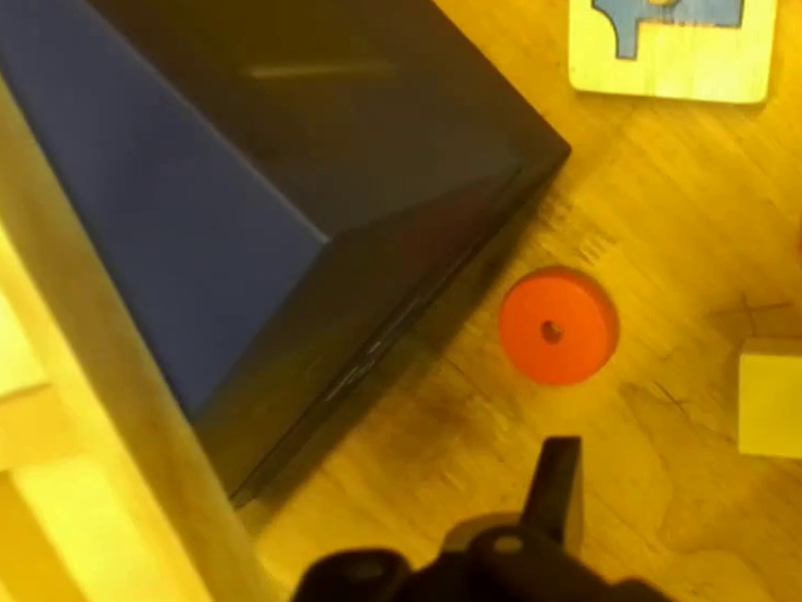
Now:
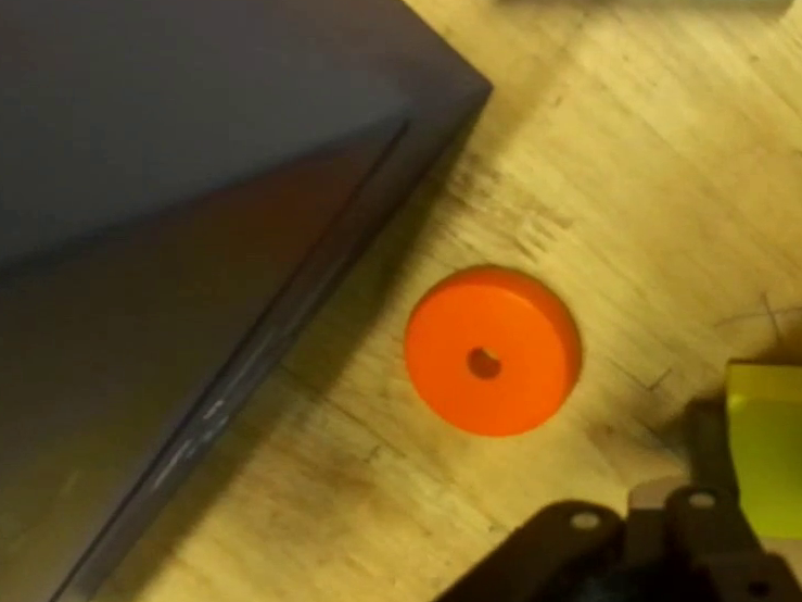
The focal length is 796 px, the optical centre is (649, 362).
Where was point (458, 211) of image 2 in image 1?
[543, 229]
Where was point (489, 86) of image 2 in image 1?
[569, 148]
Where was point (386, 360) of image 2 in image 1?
[485, 329]
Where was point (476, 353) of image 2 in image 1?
[547, 325]
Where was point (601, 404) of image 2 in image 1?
[628, 368]
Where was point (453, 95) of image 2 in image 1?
[546, 152]
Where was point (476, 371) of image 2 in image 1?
[546, 337]
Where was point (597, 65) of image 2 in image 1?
[639, 138]
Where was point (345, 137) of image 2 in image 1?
[487, 179]
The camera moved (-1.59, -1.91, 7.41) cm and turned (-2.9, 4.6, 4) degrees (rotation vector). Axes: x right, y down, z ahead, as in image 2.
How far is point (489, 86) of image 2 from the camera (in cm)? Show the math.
Match in image 1: (569, 148)
Lens distortion: small
Without the rotation = (569, 148) rotated by (2.9, -4.6, -4) degrees = (485, 110)
Shift in y = 110 − 86 = 24 px
Pixels from centre = 110 − 362 = -252 px
Depth = (focal length × move down − pixels from centre × move ahead) ÷ shift = (796 × (-1.91) − (-252) × 7.41) ÷ 24 = (-1520.36 − (-1867.32)) ÷ 24 = 346.96 ÷ 24 = 14.5 cm
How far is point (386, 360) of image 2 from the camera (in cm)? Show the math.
Match in image 1: (485, 329)
Lens distortion: small
Without the rotation = (485, 329) rotated by (2.9, -4.6, -4) degrees = (413, 302)
Shift in y = 302 − 360 = -58 px
Pixels from centre = 302 − 362 = -60 px
Depth = (focal length × move down − pixels from centre × move ahead) ÷ shift = (796 × (-1.91) − (-60) × 7.41) ÷ (-58) = (-1520.36 − (-444.6)) ÷ (-58) = -1075.76 ÷ (-58) = 18.5 cm
